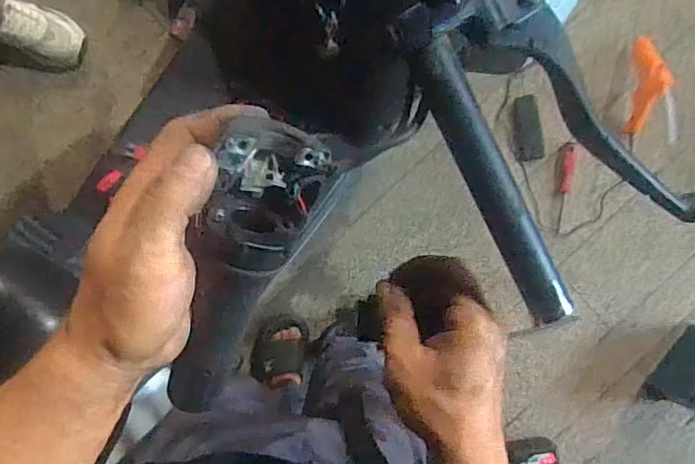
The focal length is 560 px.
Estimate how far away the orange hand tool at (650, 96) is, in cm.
114.3
